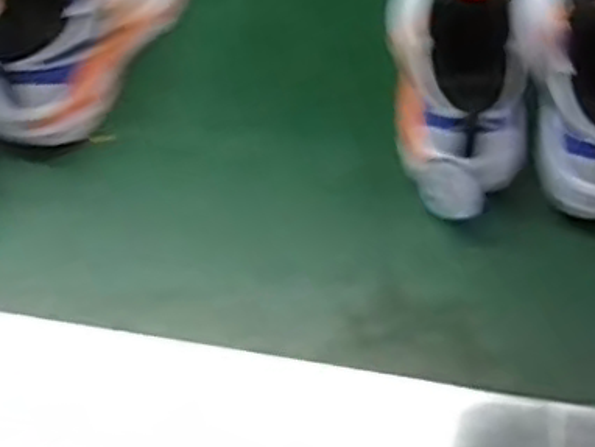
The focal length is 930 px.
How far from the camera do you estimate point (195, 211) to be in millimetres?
717

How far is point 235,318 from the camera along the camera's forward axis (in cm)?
65.5

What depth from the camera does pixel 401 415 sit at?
564 mm

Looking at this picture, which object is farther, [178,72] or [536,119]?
[178,72]

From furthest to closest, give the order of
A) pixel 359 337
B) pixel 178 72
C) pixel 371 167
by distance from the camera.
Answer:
pixel 178 72 > pixel 371 167 > pixel 359 337

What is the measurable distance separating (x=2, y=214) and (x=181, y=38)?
0.215m

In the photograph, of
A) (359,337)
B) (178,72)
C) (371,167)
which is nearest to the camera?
(359,337)

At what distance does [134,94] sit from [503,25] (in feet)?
1.040

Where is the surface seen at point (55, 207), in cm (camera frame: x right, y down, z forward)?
(-18.6, -1.2, 72.6)

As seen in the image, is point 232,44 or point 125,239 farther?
point 232,44

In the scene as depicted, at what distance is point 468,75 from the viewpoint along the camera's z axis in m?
0.634

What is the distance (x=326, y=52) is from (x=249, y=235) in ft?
0.597

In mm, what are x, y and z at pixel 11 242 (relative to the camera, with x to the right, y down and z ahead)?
(-213, 14, 706)

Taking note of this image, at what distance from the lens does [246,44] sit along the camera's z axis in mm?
790

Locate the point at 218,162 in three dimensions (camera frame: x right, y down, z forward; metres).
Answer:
(-0.062, -0.048, 0.739)

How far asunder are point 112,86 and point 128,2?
69mm

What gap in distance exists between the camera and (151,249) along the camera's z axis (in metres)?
0.702

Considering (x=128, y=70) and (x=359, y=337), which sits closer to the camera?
(x=359, y=337)

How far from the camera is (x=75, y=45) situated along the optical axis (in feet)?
2.300

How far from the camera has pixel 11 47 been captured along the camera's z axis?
0.680m

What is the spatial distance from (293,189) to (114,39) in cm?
18.7

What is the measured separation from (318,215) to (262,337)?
0.341ft

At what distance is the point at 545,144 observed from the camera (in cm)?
66.0
